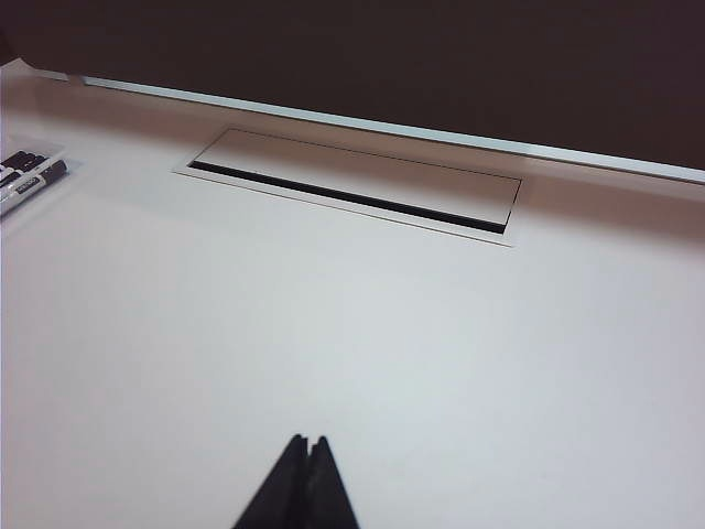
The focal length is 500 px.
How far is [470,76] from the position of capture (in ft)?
1.68

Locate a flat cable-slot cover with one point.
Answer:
(353, 186)

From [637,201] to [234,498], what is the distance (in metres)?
0.45

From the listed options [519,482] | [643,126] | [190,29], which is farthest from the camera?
[190,29]

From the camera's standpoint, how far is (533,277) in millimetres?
433

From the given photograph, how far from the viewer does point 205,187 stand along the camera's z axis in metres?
0.56

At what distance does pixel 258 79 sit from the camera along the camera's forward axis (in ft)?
2.04

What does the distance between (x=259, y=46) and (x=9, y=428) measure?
453mm

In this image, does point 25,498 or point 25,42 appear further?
point 25,42

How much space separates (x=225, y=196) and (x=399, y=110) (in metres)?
0.22

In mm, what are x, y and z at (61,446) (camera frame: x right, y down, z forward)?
(-206, 127, 348)

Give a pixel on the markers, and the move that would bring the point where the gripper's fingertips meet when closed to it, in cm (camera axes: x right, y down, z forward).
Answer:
[28,182], offset (-36.3, -12.8, 46.9)

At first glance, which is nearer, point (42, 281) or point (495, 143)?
point (42, 281)

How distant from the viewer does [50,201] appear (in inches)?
22.18

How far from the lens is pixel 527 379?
14.25 inches

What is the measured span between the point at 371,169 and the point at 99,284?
0.988 ft

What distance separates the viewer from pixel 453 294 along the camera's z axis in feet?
1.39

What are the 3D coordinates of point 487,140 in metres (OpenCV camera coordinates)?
(0.148, -0.141, 0.579)

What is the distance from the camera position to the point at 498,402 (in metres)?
0.35
